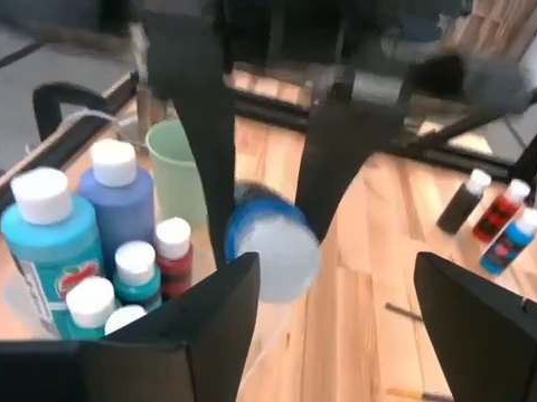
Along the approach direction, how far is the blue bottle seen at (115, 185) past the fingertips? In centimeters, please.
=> 14.2 centimeters.
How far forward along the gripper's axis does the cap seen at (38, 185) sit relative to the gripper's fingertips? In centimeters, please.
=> 10.2 centimeters in the pointing direction.
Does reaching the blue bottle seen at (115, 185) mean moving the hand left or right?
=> Left for the blue bottle seen at (115, 185).
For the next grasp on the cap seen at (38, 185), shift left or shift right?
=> That's left.
